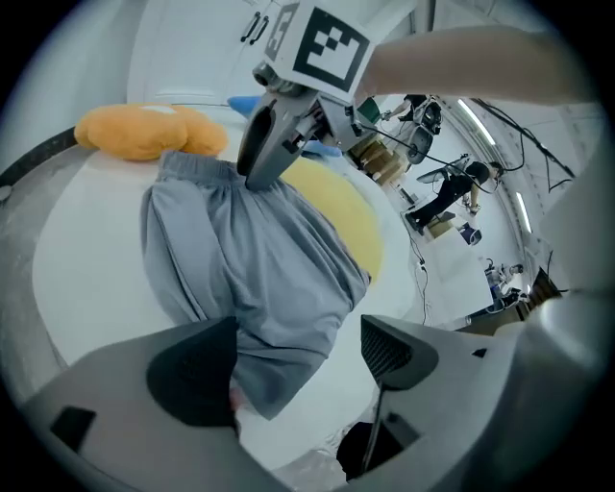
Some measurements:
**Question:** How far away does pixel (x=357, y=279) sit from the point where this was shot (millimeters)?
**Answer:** Roughly 177 millimeters from the viewpoint.

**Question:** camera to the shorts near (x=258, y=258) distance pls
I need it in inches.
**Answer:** Roughly 5.2 inches from the viewpoint.

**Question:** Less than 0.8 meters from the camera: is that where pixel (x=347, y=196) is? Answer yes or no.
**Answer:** yes

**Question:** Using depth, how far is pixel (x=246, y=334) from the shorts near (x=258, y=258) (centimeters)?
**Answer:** They're about 6.7 centimeters apart.

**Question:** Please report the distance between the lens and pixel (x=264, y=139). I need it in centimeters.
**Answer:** I'd say 12.8 centimeters.

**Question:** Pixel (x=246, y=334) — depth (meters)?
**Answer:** Its depth is about 0.095 meters.

